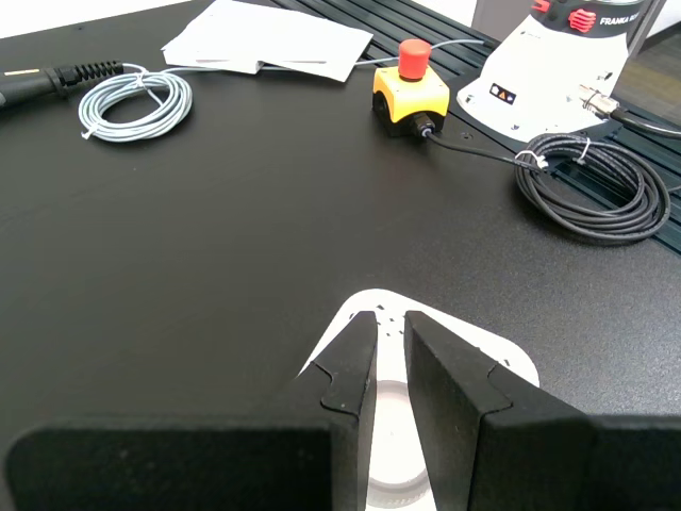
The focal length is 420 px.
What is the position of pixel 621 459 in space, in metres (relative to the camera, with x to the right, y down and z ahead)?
(0.022, 0.016, 0.033)

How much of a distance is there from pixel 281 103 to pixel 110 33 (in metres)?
0.365

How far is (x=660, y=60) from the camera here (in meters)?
2.516

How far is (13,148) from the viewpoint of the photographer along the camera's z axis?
0.472 metres

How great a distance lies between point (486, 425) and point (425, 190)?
416 millimetres

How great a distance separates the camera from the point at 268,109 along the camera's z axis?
54.6cm

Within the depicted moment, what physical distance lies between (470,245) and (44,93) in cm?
55.9

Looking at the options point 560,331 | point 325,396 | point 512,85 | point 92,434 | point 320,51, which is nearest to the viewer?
point 92,434

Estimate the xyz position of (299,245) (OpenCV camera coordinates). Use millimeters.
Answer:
(-49, -10, 395)

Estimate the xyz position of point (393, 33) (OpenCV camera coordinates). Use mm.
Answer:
(74, -390, 723)

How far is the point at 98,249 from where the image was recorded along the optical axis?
1.251 feet

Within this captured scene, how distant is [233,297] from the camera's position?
35.4 cm

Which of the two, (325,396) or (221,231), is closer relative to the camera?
(325,396)

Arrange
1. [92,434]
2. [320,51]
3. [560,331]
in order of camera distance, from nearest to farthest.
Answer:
[92,434], [560,331], [320,51]

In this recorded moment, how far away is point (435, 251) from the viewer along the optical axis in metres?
0.398

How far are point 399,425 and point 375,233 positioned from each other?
20.7cm

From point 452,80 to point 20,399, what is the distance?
61.6cm

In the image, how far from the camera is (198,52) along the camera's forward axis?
23.79 inches

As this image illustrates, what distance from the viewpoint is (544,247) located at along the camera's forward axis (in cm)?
40.8

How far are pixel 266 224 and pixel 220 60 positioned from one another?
0.326 m

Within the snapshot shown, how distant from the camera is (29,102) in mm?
532

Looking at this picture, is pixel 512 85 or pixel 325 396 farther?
pixel 512 85
